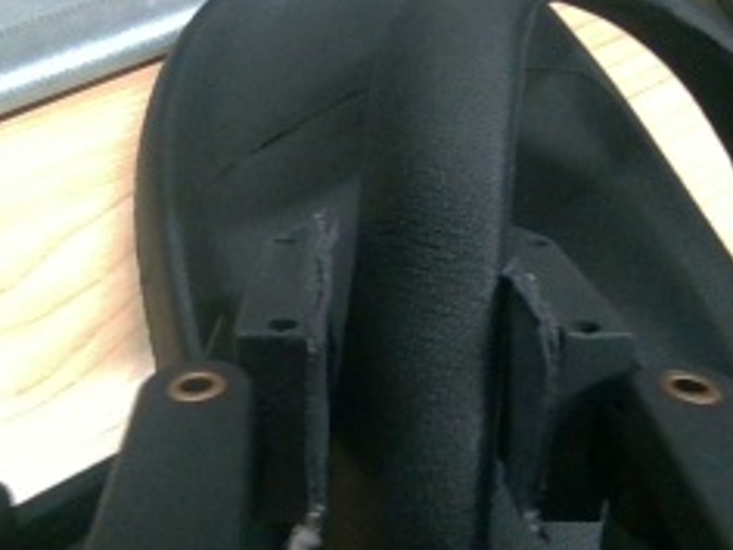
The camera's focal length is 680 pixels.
camera depth of the thong strap @ column 445, row 243 (centimetres) = 9
measured depth of the spot at pixel column 492, row 253 (centimetres) = 9
the spot at pixel column 526, row 259 depth value (centimetres) = 9
